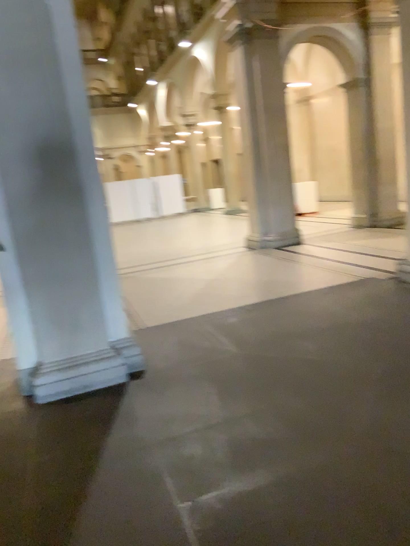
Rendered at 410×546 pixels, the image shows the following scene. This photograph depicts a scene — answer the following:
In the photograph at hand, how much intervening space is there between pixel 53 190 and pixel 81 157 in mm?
352

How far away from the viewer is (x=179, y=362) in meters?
3.99

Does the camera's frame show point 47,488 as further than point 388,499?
Yes

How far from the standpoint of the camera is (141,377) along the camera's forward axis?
12.4 feet

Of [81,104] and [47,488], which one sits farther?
[81,104]

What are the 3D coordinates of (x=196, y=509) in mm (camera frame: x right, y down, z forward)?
(-36, 1161, 2170)

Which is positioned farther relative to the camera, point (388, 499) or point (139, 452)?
point (139, 452)

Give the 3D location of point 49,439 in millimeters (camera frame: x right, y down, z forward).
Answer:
(-1013, 1128, 2971)

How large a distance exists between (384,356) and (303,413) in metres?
1.04

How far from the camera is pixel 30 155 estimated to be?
3328 mm

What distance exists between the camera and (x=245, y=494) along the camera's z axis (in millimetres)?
2232

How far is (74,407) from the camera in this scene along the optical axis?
11.1ft

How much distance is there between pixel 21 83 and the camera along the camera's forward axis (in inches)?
128

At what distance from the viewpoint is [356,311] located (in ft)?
15.3

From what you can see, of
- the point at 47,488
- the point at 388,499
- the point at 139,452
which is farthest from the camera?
the point at 139,452

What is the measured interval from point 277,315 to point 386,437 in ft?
7.77

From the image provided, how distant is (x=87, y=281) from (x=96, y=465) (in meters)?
1.47

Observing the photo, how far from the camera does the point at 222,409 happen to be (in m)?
3.08

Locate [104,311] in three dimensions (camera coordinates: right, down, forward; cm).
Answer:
(-83, 37, 380)

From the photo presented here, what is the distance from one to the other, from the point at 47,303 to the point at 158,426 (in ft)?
4.38

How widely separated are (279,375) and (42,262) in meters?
2.01

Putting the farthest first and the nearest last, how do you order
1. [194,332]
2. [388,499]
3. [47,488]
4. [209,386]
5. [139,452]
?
[194,332] > [209,386] > [139,452] > [47,488] > [388,499]

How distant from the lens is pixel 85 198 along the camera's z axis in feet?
11.6
